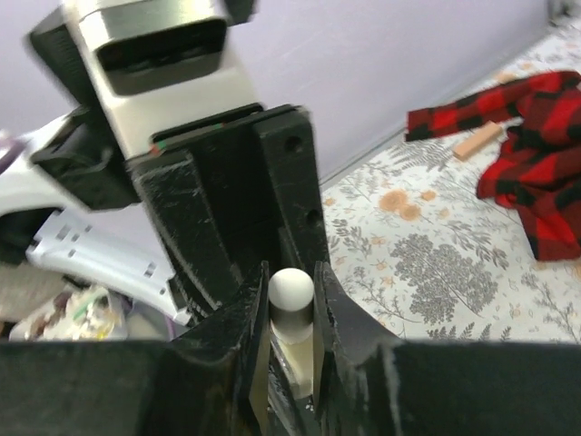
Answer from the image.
Prompt: Compare the depth of the point at x=162, y=197 and the point at x=67, y=182; which is closer to the camera?
Response: the point at x=162, y=197

Prompt: Which lies at a shorter distance from the camera: the point at x=140, y=223 or the point at x=143, y=284?
Response: the point at x=143, y=284

Prompt: Check which of the point at x=100, y=145 and the point at x=372, y=36 is farther from the camera.
Response: the point at x=372, y=36

Prompt: i need the depth for the point at x=51, y=233
Response: 0.429 metres

Prompt: The point at x=51, y=233 is how far from the point at x=162, y=197?
Response: 0.361 metres

